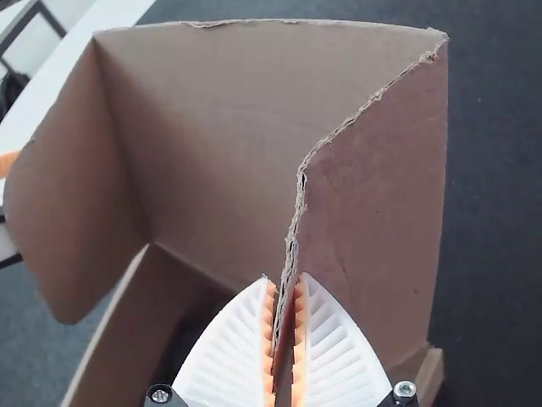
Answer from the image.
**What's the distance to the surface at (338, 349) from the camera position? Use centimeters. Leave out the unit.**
11.0

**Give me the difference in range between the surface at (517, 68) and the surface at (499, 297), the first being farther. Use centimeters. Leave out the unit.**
8.7

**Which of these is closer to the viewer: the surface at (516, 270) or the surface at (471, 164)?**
surface at (516, 270)

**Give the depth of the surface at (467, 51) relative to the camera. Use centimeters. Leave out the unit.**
38.0

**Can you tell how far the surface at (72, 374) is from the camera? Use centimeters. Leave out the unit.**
35.0

